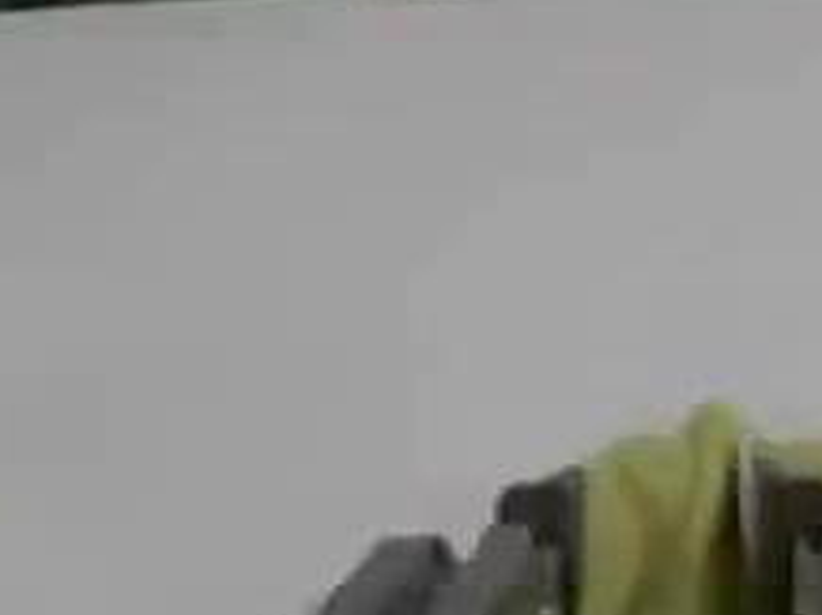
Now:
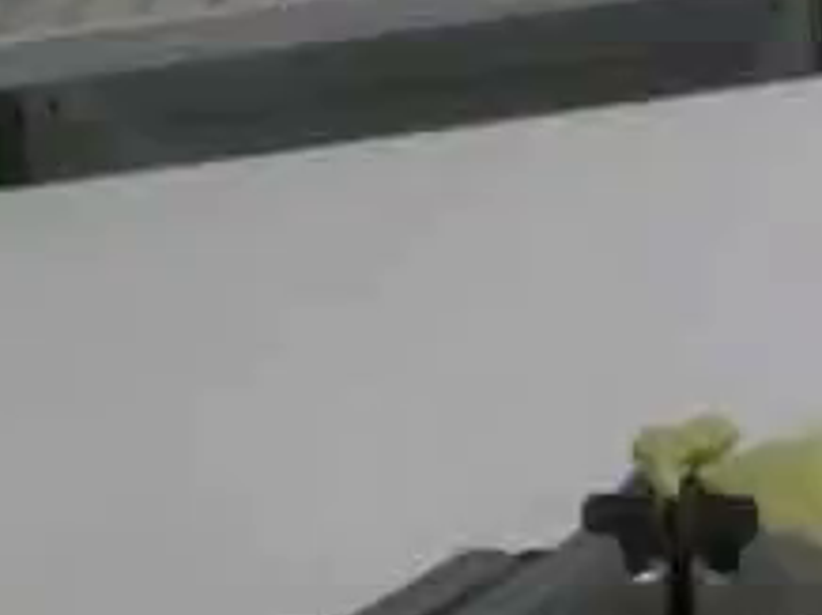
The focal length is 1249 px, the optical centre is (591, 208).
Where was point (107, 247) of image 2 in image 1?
[88, 96]
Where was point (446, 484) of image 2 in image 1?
[471, 459]
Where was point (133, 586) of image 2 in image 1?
[24, 571]
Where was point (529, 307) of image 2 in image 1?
[604, 214]
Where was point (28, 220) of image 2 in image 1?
[3, 58]
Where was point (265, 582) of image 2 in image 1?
[202, 585]
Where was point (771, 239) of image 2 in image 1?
out of view
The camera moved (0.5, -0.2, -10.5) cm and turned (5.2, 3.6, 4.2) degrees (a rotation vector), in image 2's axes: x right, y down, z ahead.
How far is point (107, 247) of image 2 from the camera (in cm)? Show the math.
In image 1: (88, 96)
Lens distortion: small
With the camera's turn undone = (88, 96) rotated by (-5.2, -3.6, -4.2) degrees = (-7, 249)
Disparity in x = -7 - 107 = -114 px
Pixels from centre = -7 - 591 = -598 px
Depth = (focal length * move right - pixels from centre * move ahead) / disparity = (1249 * 0.5 - (-598) * (-10.5)) / (-114) = (624.5 - 6279) / (-114) = -5654.5 / (-114) = 49.6 cm
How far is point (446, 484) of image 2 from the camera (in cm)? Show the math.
In image 1: (471, 459)
Lens distortion: small
With the camera's turn undone = (471, 459) rotated by (-5.2, -3.6, -4.2) degrees = (411, 593)
Disparity in y = 593 - 484 = 109 px
Pixels from centre = 593 - 208 = 385 px
Depth = (focal length * move down - pixels from centre * move ahead) / disparity = (1249 * (-0.2) - 385 * (-10.5)) / 109 = (-249.8 - (-4042.5)) / 109 = 3792.7 / 109 = 34.8 cm
